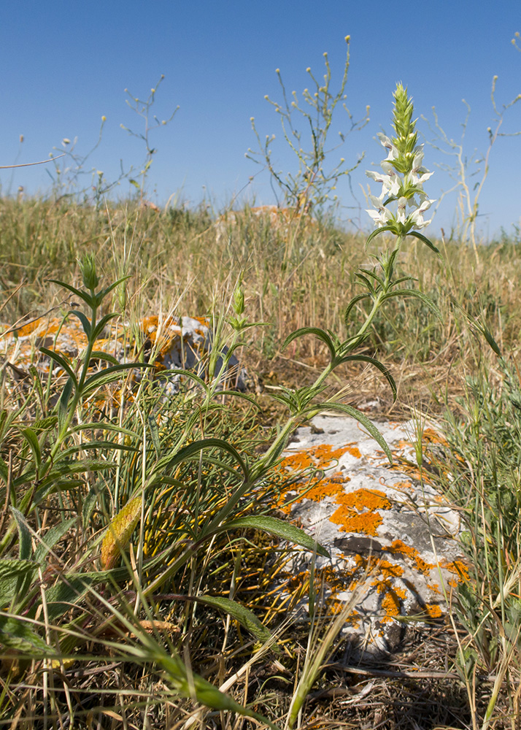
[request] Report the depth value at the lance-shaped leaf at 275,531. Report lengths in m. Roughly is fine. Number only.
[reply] 0.39
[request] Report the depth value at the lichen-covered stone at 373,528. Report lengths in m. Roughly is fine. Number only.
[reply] 0.55
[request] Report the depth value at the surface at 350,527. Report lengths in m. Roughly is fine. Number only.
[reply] 0.55
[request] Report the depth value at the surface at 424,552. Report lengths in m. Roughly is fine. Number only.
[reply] 0.53
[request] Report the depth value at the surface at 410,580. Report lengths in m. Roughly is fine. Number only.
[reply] 0.51
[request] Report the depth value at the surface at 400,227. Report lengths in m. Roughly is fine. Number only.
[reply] 0.42
